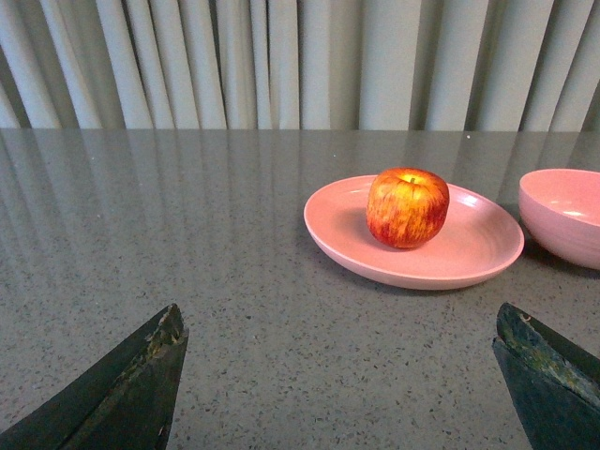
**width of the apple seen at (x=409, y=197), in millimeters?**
66 mm

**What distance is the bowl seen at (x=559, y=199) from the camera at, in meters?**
0.379 m

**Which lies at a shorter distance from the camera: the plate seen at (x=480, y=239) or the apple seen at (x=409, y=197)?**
The apple

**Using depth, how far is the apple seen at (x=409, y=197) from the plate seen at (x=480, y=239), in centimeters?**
10.3 cm

